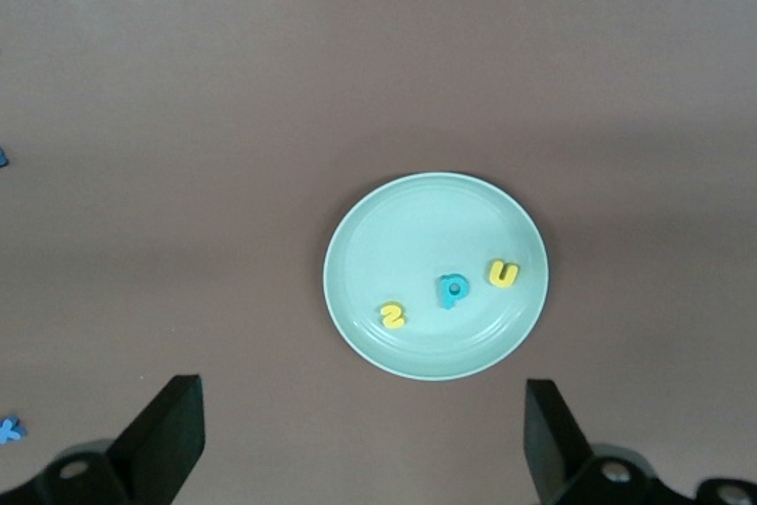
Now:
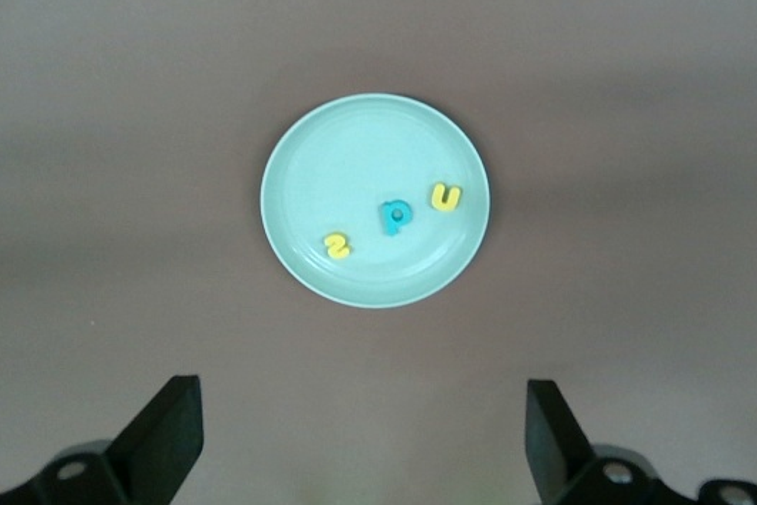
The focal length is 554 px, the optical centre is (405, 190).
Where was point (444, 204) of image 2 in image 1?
[501, 281]
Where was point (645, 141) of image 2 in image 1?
[702, 230]
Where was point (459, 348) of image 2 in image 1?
[505, 425]
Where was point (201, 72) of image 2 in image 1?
[276, 141]
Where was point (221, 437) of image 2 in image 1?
[256, 501]
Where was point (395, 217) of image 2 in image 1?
[452, 291]
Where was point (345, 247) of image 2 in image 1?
[400, 317]
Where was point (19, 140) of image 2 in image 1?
[94, 195]
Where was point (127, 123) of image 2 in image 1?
[200, 185]
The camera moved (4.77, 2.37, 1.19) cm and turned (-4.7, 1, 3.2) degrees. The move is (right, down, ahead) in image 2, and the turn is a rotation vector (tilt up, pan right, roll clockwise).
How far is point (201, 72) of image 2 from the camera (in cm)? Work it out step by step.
Match in image 1: (276, 141)
Lens distortion: small
With the camera's turn undone = (276, 141) rotated by (4.7, -1, -3.2) degrees = (261, 102)
Disparity in x = 261 - 201 = 60 px
Pixels from centre = 261 - 405 = -144 px
Depth = (focal length * move right - pixels from centre * move ahead) / disparity = (554 * 4.77 - (-144) * 1.19) / 60 = (2642.58 - (-171.36)) / 60 = 2813.94 / 60 = 46.9 cm
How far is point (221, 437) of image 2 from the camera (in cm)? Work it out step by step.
Match in image 1: (256, 501)
Lens distortion: small
With the camera's turn undone = (256, 501) rotated by (4.7, -1, -3.2) degrees = (268, 453)
Disparity in x = 268 - 221 = 47 px
Pixels from centre = 268 - 405 = -137 px
Depth = (focal length * move right - pixels from centre * move ahead) / disparity = (554 * 4.77 - (-137) * 1.19) / 47 = (2642.58 - (-163.03)) / 47 = 2805.61 / 47 = 59.7 cm
